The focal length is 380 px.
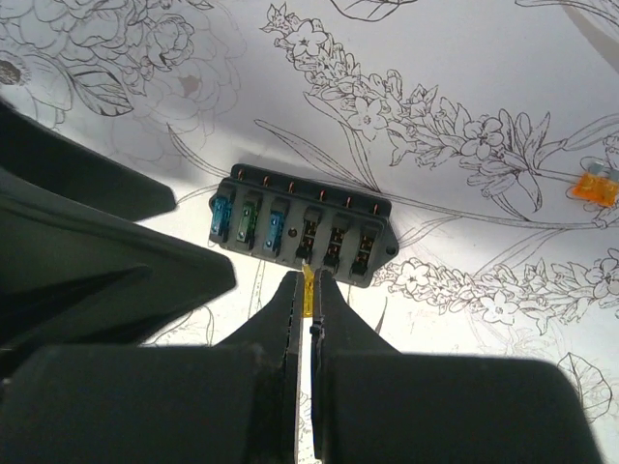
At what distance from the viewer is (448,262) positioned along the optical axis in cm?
21.7

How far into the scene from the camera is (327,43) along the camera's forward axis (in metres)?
0.205

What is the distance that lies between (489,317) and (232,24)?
0.222 metres

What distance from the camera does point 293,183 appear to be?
21.0 cm

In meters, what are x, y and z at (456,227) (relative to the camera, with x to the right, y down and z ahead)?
(0.080, -0.004, 0.212)

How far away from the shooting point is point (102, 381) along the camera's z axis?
3.2cm

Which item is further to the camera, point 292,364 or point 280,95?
point 280,95

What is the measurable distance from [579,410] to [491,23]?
209mm

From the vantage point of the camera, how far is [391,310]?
0.750 feet

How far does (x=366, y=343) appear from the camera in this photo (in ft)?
0.261

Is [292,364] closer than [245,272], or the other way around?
[292,364]

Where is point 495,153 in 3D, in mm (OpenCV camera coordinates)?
(97, -43, 200)

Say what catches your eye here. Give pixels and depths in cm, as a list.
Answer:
- orange fuse (592,187): 19.2 cm
- desk (464,40): 19.2 cm
- yellow fuse (308,298): 11.2 cm
- fuse box (303,227): 20.0 cm

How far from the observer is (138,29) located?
22.2 cm

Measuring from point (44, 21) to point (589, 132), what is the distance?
319mm

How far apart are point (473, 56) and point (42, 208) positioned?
0.198 meters

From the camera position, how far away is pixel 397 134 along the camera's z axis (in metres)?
0.207
